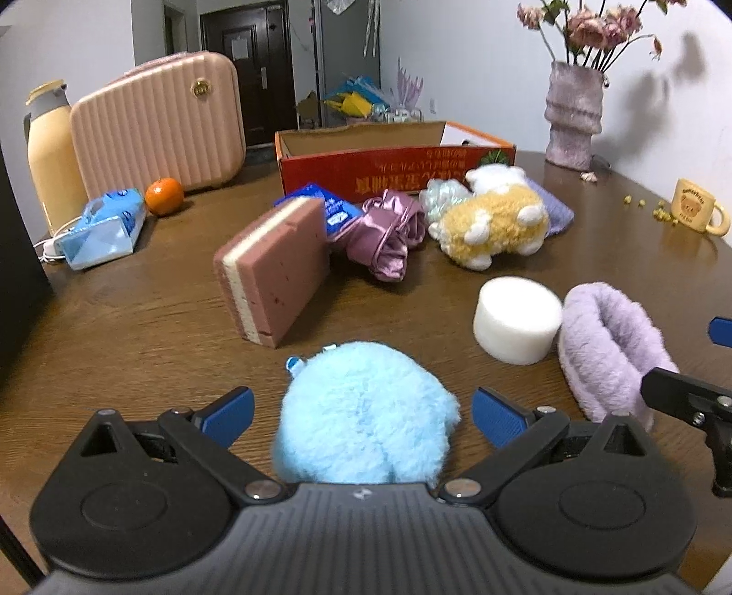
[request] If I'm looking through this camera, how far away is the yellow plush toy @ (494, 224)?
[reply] Roughly 26.8 cm.
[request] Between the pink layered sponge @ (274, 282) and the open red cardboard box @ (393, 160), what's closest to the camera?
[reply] The pink layered sponge.
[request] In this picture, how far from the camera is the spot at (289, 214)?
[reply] Roughly 23.5 cm.
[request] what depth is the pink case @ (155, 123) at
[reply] Roughly 41.2 cm.
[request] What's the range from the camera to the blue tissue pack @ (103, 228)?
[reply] Roughly 32.5 cm.
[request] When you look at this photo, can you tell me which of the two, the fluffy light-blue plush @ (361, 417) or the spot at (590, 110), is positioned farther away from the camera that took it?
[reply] The spot at (590, 110).
